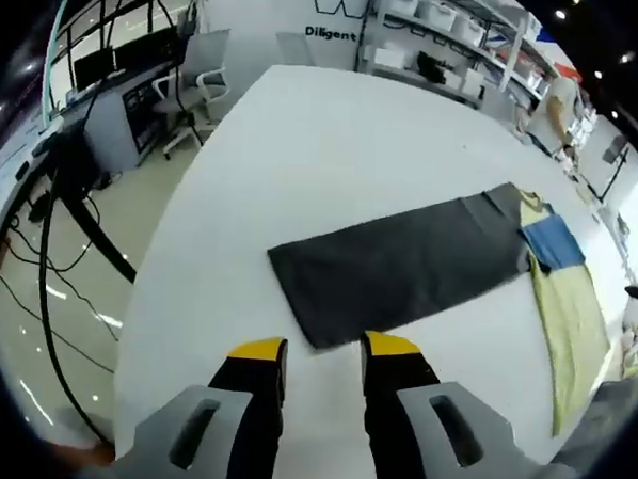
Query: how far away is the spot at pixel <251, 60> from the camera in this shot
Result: The camera is 1300 mm from the spot at pixel <251, 60>.
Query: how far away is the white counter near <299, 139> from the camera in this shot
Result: The camera is 300 mm from the white counter near <299, 139>.
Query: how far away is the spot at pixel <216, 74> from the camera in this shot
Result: The camera is 1176 mm from the spot at pixel <216, 74>.
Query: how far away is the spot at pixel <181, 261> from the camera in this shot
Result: The camera is 165 mm from the spot at pixel <181, 261>.
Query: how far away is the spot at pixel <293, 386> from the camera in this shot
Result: The camera is 122 mm from the spot at pixel <293, 386>.
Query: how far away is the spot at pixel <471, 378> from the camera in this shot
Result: The camera is 128 mm from the spot at pixel <471, 378>.
